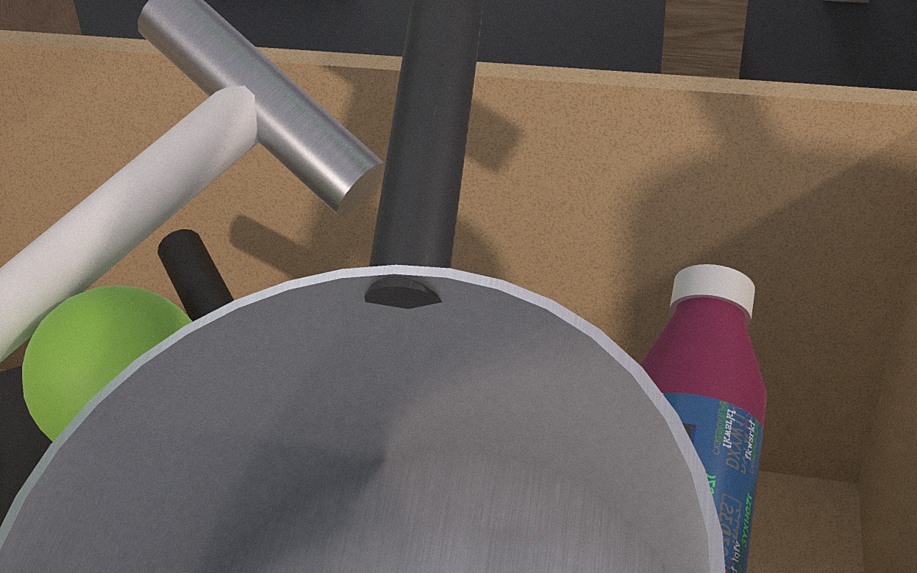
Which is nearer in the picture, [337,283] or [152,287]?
[337,283]

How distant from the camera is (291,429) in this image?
0.341 metres

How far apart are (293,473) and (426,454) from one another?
0.043 metres

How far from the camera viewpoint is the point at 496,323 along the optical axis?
0.298 m

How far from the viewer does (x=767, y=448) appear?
23.28 inches

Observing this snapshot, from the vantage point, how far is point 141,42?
0.545 metres

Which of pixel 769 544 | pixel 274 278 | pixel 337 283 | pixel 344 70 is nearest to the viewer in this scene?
pixel 337 283

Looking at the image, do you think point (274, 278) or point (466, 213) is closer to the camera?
point (466, 213)

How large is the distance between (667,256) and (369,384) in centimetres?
24.1

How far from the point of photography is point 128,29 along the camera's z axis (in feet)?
9.051

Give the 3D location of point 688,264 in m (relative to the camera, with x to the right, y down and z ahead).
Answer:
(0.108, -0.010, 0.536)

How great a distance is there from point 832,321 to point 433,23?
0.292 m

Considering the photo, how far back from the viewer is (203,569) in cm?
34.7

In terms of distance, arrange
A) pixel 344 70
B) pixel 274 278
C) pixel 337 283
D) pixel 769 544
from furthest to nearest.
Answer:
pixel 274 278 > pixel 769 544 > pixel 344 70 > pixel 337 283

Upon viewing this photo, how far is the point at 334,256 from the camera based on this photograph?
1.908 feet

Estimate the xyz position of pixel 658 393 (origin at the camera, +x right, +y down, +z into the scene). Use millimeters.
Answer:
(45, 24, 257)

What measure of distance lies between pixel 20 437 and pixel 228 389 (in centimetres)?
25.6

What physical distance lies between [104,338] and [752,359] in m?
0.223

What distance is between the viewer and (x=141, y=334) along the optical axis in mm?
382

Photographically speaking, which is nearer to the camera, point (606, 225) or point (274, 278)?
point (606, 225)

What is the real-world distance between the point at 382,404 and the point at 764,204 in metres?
0.241

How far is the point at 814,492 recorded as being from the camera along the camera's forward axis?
23.15 inches

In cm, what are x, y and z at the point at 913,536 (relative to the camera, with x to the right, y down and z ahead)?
(17.7, 9.8, 44.4)
